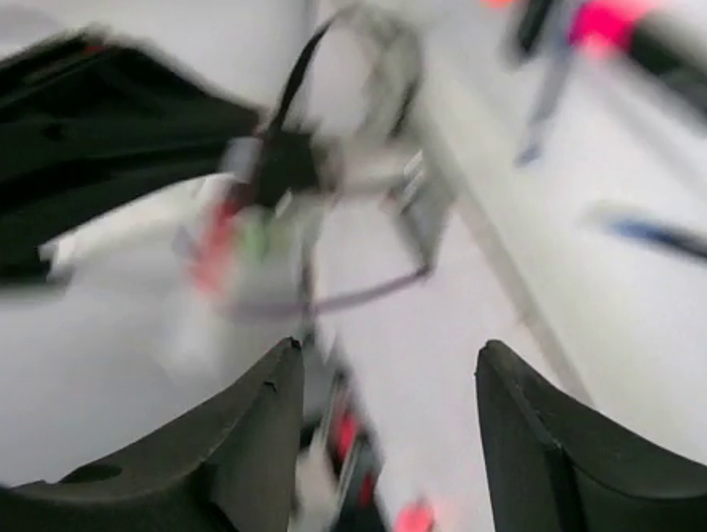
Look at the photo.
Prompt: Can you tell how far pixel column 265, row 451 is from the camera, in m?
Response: Estimated at 0.100 m.

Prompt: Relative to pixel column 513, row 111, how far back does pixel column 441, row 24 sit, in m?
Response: Around 0.071 m deeper.

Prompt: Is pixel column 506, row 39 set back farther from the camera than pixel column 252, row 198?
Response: no

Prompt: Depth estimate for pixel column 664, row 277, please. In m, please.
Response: The depth is 0.325 m.

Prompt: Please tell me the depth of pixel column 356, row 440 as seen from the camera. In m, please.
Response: Depth: 0.986 m.

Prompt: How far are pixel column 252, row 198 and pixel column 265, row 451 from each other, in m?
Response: approx 0.473 m

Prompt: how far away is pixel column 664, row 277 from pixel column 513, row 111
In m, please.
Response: My estimate is 0.164 m.

